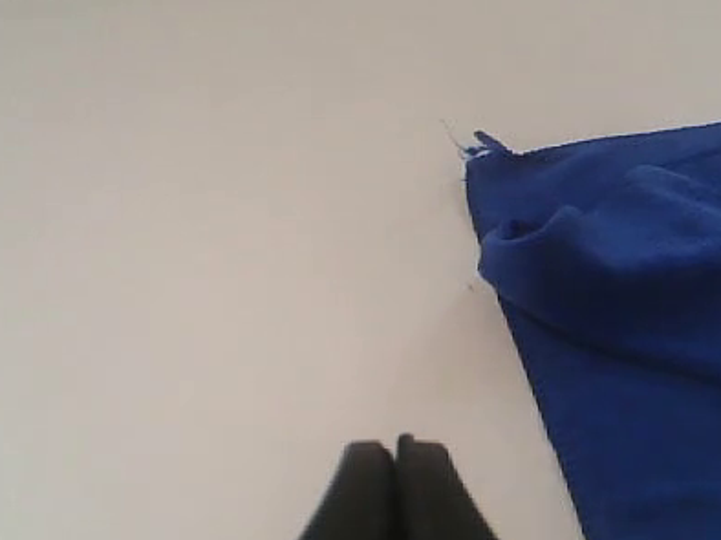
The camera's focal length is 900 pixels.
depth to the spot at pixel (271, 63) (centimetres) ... 58
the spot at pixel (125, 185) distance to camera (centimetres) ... 50
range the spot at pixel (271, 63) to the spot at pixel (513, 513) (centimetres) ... 34
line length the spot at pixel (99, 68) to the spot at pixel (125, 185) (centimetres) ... 12
